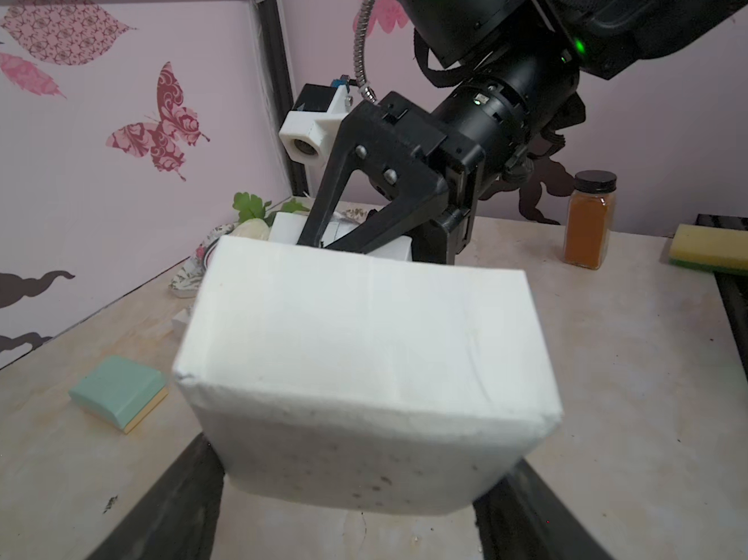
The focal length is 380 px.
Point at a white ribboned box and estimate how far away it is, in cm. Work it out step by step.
Pixel: (365, 379)
Endpoints: (176, 359), (560, 404)
Span in pixels = √((560 - 176)² + (404 - 359)²) = 387 px
Real span ≈ 6.8 cm
Depth = focal length · real span / span in pixels = 380 · 6.8 / 387 = 6.7 cm
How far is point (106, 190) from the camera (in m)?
0.57
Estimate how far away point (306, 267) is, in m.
0.08
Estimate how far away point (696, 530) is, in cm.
23.6
